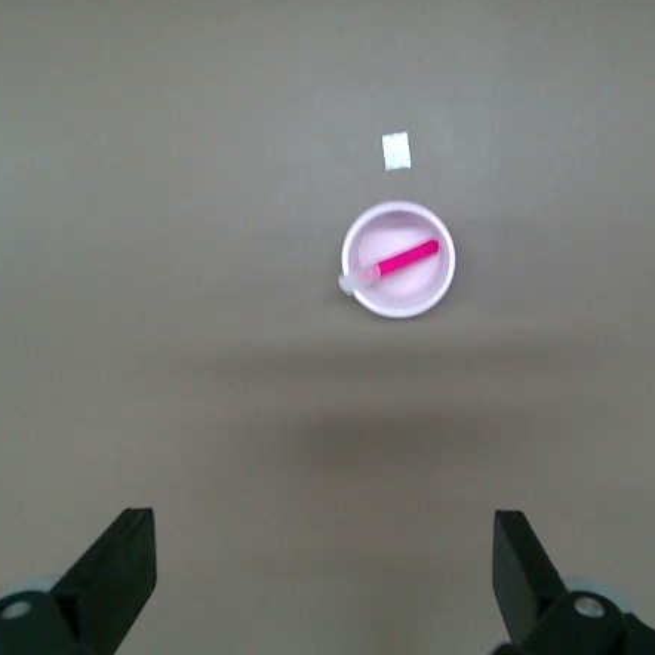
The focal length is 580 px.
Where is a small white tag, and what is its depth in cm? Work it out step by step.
Location: (399, 148)
Edge pixels: (394, 134), (398, 169)
Apparent size = √((398 - 394)² + (169 - 134)²) = 35 px
True size ≈ 3.2 cm
Depth = focal length · true size / apparent size = 580 · 3.2 / 35 = 53.0 cm
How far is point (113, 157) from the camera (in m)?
0.544
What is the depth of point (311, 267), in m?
0.551
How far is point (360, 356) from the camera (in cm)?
56.3
